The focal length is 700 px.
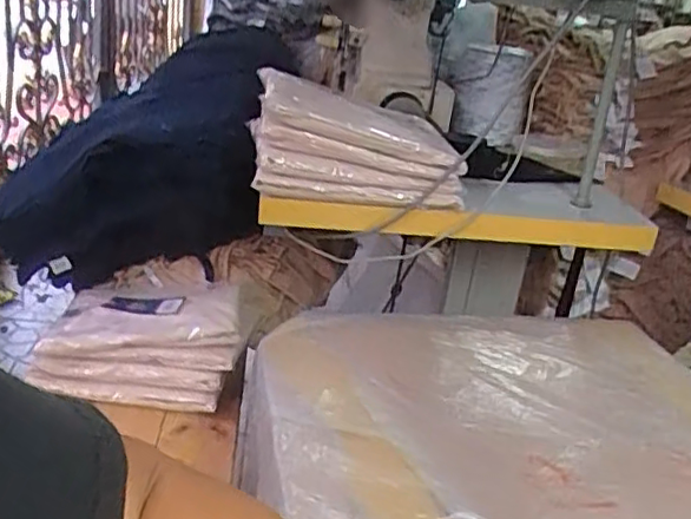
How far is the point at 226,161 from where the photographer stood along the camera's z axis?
3.380 ft

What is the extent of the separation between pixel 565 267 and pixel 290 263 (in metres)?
0.546

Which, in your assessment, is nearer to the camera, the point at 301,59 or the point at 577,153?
the point at 577,153

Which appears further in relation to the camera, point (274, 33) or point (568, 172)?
point (274, 33)

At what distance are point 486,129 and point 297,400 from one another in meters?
0.681

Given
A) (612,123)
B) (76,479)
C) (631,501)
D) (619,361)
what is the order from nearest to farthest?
(76,479), (631,501), (619,361), (612,123)

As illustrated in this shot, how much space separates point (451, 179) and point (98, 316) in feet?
1.714

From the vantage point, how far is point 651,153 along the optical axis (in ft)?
4.115

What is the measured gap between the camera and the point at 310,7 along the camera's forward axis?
138.1cm

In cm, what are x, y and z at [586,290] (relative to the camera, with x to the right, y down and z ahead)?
(46.7, 6.0, 134.7)

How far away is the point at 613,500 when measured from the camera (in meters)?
0.577

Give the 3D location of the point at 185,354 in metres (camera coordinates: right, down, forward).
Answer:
(-0.214, 0.127, 0.933)

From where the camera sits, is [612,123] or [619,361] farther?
[612,123]

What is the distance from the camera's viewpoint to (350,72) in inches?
44.14

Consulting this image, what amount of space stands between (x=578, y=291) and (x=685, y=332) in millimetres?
339

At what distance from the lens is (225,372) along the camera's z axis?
921mm

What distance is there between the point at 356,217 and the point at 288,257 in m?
0.328

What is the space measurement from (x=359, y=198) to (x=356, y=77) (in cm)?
27.2

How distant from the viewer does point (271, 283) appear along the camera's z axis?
1207 millimetres

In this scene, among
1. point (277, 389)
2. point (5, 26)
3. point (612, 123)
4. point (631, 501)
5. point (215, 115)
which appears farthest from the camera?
point (5, 26)

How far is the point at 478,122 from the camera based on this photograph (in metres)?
1.184

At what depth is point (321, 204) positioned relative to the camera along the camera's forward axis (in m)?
0.875

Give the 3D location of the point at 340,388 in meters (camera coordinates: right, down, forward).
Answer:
(-0.005, 0.126, 0.680)
